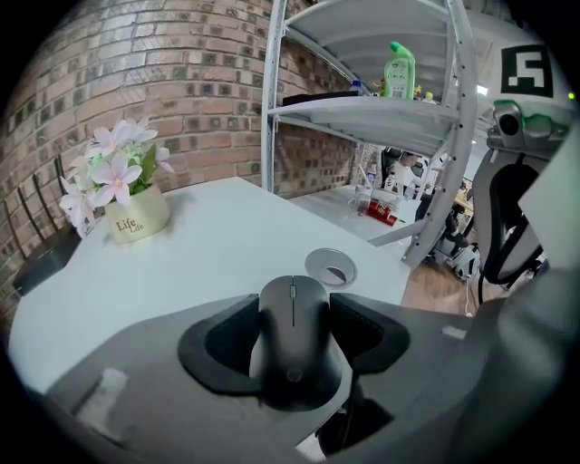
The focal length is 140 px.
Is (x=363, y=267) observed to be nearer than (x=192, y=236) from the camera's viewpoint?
Yes

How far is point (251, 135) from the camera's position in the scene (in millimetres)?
478

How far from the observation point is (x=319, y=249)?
0.614ft

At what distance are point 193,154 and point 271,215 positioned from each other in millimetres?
386

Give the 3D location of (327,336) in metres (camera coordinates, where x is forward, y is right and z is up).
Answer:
(0.083, 0.026, -0.080)

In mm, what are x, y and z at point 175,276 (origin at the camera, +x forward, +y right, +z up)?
(128, -138, -59)

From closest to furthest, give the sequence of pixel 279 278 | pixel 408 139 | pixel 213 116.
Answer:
pixel 279 278, pixel 213 116, pixel 408 139

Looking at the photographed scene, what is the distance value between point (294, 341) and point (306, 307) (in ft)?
0.08

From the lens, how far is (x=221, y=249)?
0.571ft

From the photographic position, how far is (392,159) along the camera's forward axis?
1.29m

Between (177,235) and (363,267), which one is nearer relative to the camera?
(363,267)

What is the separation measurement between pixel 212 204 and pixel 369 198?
616mm

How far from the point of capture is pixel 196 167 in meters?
0.40

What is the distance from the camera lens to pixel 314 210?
0.64 meters

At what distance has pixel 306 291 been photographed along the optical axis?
10.2cm

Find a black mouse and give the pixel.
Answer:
(292, 324)

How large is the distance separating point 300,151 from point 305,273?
2.301 feet

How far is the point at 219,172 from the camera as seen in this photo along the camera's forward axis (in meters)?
0.47
